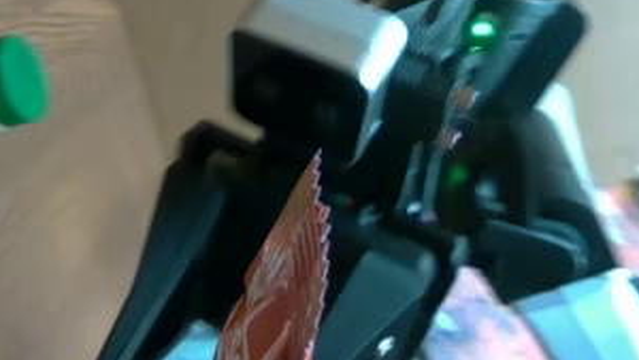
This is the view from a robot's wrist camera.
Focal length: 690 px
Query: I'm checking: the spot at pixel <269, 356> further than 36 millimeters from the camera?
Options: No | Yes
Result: Yes
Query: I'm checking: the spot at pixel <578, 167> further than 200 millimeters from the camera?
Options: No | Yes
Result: Yes
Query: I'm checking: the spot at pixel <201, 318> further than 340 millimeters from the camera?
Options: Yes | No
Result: No
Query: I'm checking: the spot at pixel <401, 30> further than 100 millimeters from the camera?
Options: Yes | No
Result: Yes
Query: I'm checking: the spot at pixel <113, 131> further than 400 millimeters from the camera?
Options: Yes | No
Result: Yes
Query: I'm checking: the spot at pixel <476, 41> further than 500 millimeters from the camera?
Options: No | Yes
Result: No
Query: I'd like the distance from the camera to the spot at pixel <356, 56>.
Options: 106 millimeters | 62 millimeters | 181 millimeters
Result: 181 millimeters
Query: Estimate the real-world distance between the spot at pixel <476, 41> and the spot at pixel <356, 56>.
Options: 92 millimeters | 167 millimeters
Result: 92 millimeters
